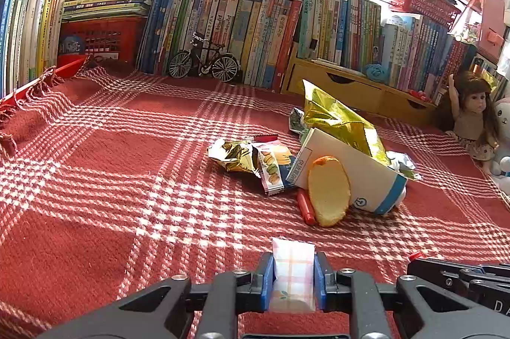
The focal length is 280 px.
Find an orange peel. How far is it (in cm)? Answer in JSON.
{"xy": [329, 190], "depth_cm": 26.6}
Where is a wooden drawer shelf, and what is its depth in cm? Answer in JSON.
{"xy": [353, 88], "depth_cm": 65.5}
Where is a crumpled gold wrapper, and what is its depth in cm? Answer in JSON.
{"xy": [232, 153], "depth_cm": 28.9}
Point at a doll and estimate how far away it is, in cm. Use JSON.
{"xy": [471, 114], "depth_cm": 62.3}
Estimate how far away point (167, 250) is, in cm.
18.6
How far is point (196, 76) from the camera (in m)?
0.58
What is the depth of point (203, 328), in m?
0.06
